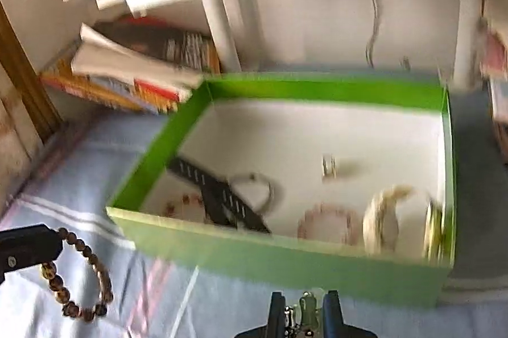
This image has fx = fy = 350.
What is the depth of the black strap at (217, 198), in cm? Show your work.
Actual size ≈ 2.8 cm
Opposite edges: (205, 211), (229, 186)
Size in pixels = √((229 − 205)² + (211 − 186)²) = 35 px
Depth = focal length × actual size ÷ size in pixels = 350 × 2.8 ÷ 35 = 28.0 cm
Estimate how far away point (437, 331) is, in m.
0.243
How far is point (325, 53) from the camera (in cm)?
52.3
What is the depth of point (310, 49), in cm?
52.2
